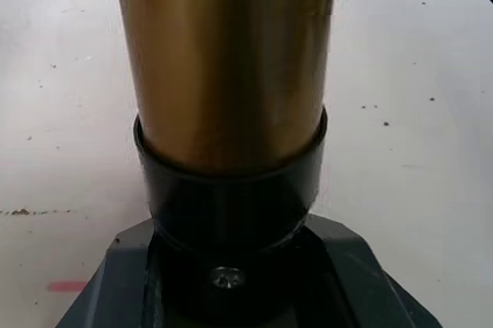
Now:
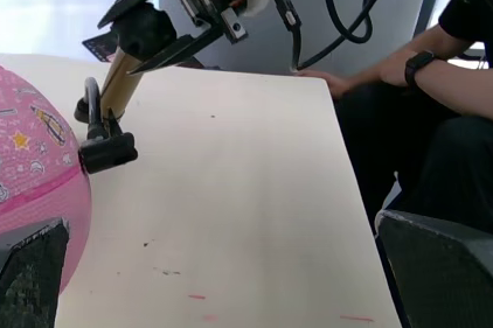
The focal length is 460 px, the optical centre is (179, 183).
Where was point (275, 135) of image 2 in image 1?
out of view
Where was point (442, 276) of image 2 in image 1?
on the gripper
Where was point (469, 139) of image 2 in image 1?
out of view
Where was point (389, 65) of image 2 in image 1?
out of view
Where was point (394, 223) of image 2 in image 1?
on the gripper
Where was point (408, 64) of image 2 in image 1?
out of view
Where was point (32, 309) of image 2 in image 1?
on the gripper
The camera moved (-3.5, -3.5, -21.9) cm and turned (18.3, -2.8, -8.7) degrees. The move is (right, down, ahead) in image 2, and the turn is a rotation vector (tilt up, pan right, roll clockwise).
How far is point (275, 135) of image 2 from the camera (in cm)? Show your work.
Match in image 1: out of view, so can't triangulate
Depth ≈ 52.5 cm
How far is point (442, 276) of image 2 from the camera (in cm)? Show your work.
Match in image 1: it moves with the camera, so can't triangulate
Depth ≈ 7.8 cm
